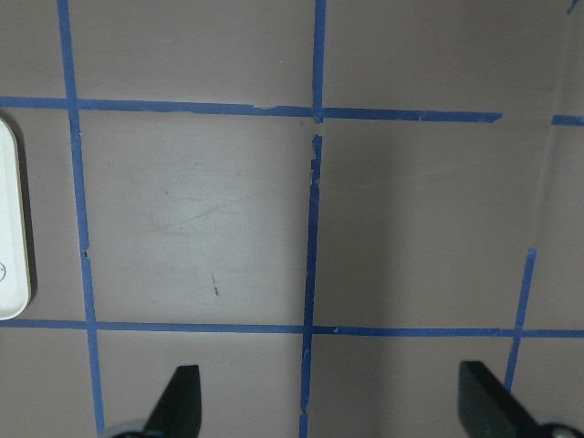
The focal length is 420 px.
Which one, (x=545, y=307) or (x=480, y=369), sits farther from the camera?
(x=545, y=307)

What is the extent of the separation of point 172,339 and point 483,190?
0.377 meters

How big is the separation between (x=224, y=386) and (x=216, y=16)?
0.397 metres

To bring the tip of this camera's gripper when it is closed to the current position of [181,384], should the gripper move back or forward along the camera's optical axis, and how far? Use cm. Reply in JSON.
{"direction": "back", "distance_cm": 3.0}

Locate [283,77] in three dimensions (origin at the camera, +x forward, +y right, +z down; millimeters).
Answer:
(409, -11, -139)

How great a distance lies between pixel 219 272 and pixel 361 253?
0.156m

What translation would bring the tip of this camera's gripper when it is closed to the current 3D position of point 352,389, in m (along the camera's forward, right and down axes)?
(0.340, 0.056, 0.142)

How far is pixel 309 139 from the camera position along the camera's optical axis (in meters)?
0.425

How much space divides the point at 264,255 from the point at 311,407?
19.9 centimetres

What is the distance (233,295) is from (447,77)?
315 mm

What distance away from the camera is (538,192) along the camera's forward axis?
44.4 cm

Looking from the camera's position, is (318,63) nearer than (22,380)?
Yes

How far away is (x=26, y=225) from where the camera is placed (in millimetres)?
440

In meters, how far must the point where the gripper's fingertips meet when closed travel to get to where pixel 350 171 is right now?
0.298

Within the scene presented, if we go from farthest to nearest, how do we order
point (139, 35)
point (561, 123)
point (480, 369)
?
point (561, 123)
point (139, 35)
point (480, 369)

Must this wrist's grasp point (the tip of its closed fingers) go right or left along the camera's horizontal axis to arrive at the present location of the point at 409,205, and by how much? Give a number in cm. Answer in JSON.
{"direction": "right", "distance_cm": 10.8}

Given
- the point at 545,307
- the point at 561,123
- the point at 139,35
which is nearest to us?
the point at 139,35

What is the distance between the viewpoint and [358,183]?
438mm

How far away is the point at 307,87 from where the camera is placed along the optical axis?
412 mm

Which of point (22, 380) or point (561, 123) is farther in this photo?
point (22, 380)

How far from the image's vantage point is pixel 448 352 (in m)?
0.491

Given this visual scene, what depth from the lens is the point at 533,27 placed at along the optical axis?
0.403m

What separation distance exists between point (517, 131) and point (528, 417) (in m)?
0.383

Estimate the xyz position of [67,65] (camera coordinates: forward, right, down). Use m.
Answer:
(0.402, -0.217, -0.148)

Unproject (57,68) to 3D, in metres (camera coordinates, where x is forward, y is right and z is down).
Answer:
(0.402, -0.226, -0.145)

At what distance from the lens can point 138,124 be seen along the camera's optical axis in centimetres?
41.7

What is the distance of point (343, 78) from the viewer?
0.411 m
